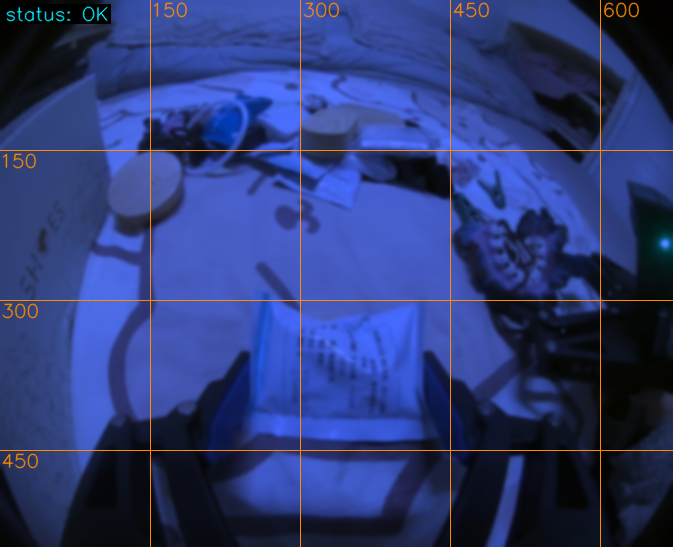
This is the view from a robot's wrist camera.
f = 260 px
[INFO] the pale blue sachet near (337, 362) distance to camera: 10.3 centimetres.
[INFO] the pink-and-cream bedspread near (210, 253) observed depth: 14.6 centimetres.
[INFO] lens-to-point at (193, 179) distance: 18.7 centimetres.
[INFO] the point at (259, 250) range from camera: 15.2 centimetres.
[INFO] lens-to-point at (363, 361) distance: 10.4 centimetres.
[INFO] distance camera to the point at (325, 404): 10.2 centimetres.
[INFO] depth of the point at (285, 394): 10.2 centimetres.
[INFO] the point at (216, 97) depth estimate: 29.4 centimetres.
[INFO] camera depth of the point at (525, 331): 14.0 centimetres.
